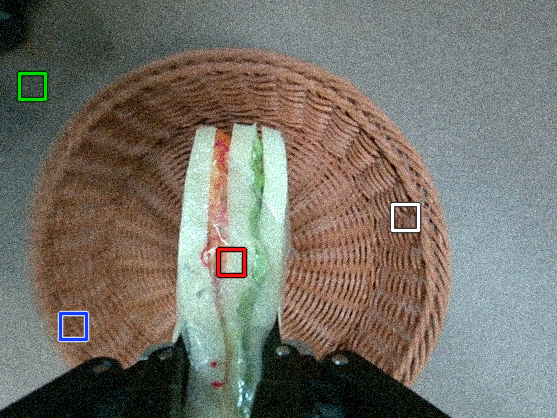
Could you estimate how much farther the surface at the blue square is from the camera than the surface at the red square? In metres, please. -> It's 0.134 meters farther away.
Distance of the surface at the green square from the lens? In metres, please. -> Maybe 0.289 meters.
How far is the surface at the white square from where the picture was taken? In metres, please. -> Depth: 0.226 meters.
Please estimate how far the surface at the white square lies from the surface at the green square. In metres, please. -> I get 0.315 meters.
